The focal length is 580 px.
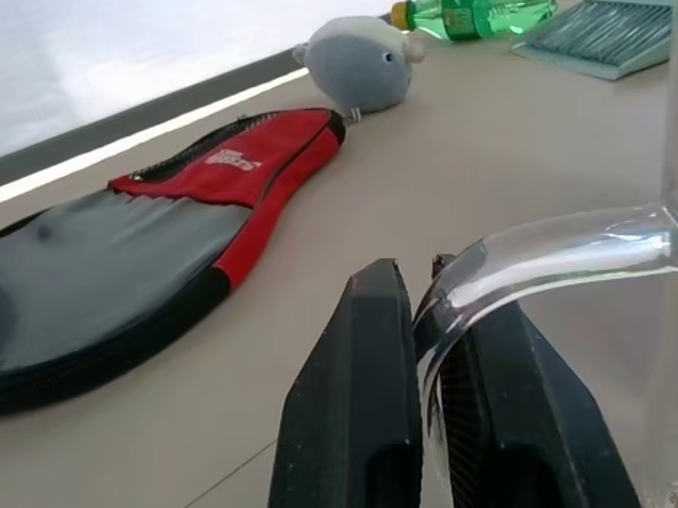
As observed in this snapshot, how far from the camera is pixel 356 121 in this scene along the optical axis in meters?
0.431

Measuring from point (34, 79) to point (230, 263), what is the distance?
1.558 feet

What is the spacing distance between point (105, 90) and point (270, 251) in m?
0.454

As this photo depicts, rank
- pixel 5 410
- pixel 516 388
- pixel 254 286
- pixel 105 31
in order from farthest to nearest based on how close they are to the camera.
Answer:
pixel 105 31 > pixel 254 286 > pixel 5 410 > pixel 516 388

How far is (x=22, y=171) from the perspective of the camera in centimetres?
61.3

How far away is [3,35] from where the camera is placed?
0.581 meters

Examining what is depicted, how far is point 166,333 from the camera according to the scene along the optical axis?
23.9 cm

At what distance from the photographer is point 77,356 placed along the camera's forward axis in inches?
8.76

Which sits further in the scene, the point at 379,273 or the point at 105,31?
the point at 105,31

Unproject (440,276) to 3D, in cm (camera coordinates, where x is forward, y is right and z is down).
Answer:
(8.2, 1.5, 0.3)

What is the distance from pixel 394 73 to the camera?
0.419 meters

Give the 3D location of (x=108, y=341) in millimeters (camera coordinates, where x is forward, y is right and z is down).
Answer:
(227, -89, 34)

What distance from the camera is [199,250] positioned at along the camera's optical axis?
0.276m

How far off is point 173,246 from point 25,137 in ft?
1.411

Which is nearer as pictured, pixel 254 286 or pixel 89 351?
pixel 89 351

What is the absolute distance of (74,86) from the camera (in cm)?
62.5

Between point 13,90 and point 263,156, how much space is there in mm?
393

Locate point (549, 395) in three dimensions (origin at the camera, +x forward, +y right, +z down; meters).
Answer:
(0.064, 0.024, 0.016)

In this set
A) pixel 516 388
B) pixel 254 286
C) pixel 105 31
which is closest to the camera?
pixel 516 388

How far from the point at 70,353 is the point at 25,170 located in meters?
0.472

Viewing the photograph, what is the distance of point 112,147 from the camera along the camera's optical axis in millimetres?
653

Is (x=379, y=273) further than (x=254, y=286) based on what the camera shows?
No

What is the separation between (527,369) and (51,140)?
66.1 centimetres
